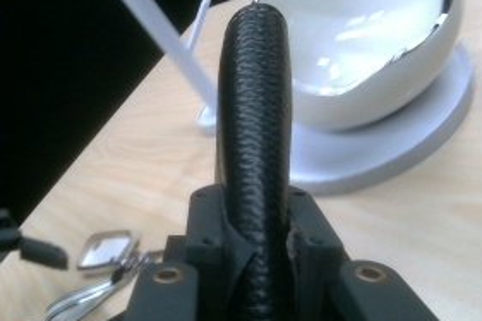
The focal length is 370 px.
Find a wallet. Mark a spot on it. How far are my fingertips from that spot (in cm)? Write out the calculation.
Where the fingertips would meet: at (241, 210), depth ≈ 11.2 cm
Wallet: at (254, 155), depth ≈ 9.3 cm
Ahead = object depth − fingertip depth = 9.3 − 11.2 = -1.9 cm
Right of the fingertips ≈ 0.2 cm
Down from the fingertips ≈ -1.5 cm
Straight-line distance = √(ahead² + right² + down²) = √((-1.9)² + 0.2² + (-1.5)²) = 2.4 cm
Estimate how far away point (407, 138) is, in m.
0.237
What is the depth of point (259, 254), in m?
0.083
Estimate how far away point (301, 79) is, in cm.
27.7
